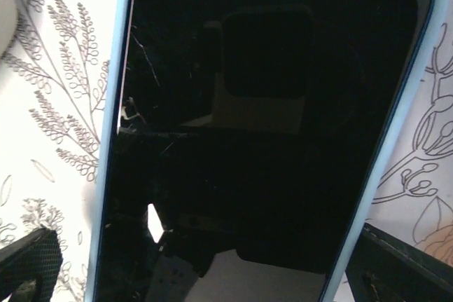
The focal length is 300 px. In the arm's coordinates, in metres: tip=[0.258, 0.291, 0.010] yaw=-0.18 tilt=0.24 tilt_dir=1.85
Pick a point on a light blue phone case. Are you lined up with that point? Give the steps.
Light blue phone case: at (108, 126)
Going straight down, the gripper lands at: (205, 238)
Gap right in the image ≈ -0.030 m
Gap up in the image ≈ 0.036 m
Image right, in the arm's axes = (cos(yaw), sin(yaw)) = (cos(-0.18), sin(-0.18)) = (0.984, -0.179)
Image up, in the arm's axes = (-sin(yaw), cos(yaw)) = (0.179, 0.984)
Move = gap right × image right + gap up × image up = -0.030 × (0.984, -0.179) + 0.036 × (0.179, 0.984) = (-0.023, 0.041) m
Target = tip + move = (0.258, 0.291) + (-0.023, 0.041) = (0.235, 0.332) m
Distance to move = √((-0.023)² + 0.041²) = 0.047 m
Lined up (within 0.02 m)? 0.047 ≥ 0.02, so no
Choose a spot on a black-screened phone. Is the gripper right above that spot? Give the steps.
Black-screened phone: at (265, 106)
Going straight down, the gripper lands at: (205, 238)
Gap right in the image ≈ 0.018 m
Gap up in the image ≈ 0.043 m
Image right, in the arm's axes = (cos(yaw), sin(yaw)) = (cos(-0.18), sin(-0.18)) = (0.984, -0.179)
Image up, in the arm's axes = (-sin(yaw), cos(yaw)) = (0.179, 0.984)
Move = gap right × image right + gap up × image up = 0.018 × (0.984, -0.179) + 0.043 × (0.179, 0.984) = (0.025, 0.039) m
Target = tip + move = (0.258, 0.291) + (0.025, 0.039) = (0.283, 0.330) m
Distance to move = √(0.025² + 0.039²) = 0.046 m
Lined up (within 0.02 m)? 0.046 ≥ 0.02, so no
